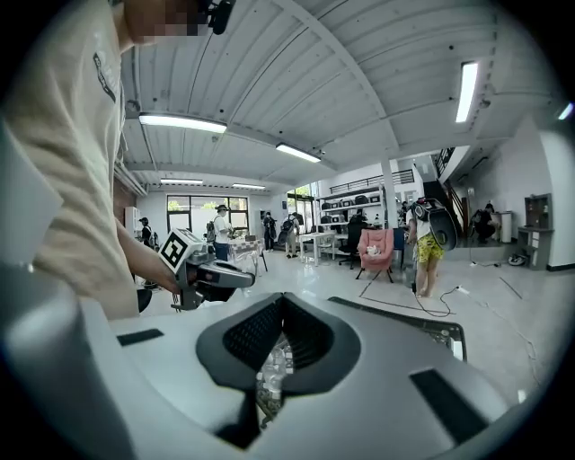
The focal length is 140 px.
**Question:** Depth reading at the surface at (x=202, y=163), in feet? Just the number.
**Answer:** 10.2

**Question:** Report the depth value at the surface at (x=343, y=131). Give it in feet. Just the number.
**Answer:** 7.6

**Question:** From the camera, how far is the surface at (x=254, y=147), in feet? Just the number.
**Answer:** 9.3

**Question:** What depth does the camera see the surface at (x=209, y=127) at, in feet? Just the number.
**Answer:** 4.9

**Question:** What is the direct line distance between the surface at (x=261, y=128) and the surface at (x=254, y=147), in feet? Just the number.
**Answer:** 2.2

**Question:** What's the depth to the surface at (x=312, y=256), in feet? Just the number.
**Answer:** 13.7

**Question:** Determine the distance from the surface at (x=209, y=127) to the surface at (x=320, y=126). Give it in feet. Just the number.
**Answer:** 6.3

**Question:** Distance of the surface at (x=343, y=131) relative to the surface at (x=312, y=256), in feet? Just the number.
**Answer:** 11.3

